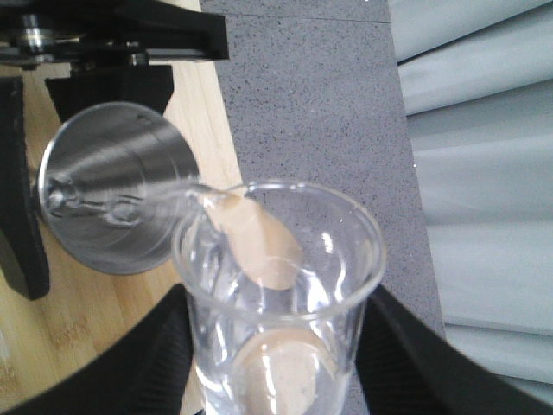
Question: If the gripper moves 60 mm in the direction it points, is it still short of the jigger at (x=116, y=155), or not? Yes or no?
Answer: No

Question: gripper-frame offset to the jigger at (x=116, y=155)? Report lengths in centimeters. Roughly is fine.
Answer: Left 5 cm, up 4 cm, forward 2 cm

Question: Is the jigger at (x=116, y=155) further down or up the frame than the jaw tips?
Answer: Up

